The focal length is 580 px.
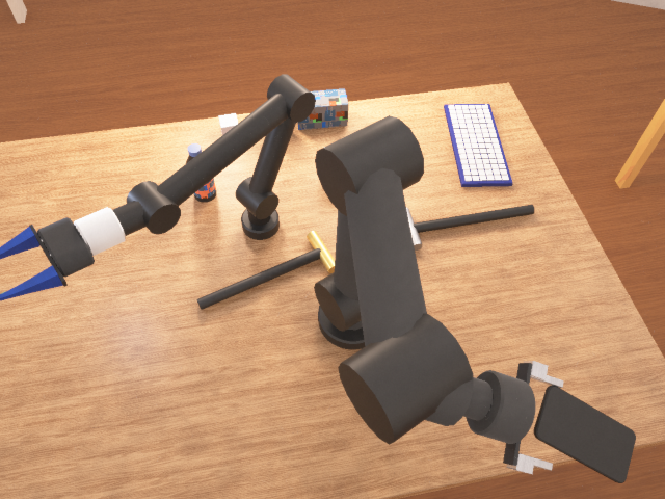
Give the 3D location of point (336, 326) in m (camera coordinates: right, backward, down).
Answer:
(0.007, -1.162, 0.155)

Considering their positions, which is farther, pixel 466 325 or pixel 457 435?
pixel 466 325

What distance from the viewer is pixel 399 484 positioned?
41.61 inches

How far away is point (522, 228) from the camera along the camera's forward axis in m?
1.403

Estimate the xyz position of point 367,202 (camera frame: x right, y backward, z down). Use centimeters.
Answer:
(4.6, -77.4, -6.3)

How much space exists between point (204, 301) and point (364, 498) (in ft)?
1.681

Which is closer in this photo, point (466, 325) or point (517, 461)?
point (517, 461)

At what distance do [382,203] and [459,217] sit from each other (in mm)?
660

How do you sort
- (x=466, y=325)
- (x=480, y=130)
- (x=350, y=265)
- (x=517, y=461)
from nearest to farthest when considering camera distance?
(x=517, y=461), (x=350, y=265), (x=466, y=325), (x=480, y=130)

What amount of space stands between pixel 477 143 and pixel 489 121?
10.1 cm

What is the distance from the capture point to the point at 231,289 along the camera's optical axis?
4.138 ft

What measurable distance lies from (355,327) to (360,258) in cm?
46.5

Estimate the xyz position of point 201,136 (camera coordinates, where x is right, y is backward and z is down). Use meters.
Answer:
(-0.355, -1.565, -0.304)

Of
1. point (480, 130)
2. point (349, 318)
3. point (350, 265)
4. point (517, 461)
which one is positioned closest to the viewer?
point (517, 461)

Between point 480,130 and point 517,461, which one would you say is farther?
point 480,130

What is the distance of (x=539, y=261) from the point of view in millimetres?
1347

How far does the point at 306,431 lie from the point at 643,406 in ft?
2.196

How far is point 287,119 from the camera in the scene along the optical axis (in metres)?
1.171

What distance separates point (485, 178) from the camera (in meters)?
1.472

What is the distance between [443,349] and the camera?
2.172 feet

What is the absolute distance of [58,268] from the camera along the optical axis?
952 mm

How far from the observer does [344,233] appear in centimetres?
94.1

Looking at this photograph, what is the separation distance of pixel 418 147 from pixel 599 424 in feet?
1.466
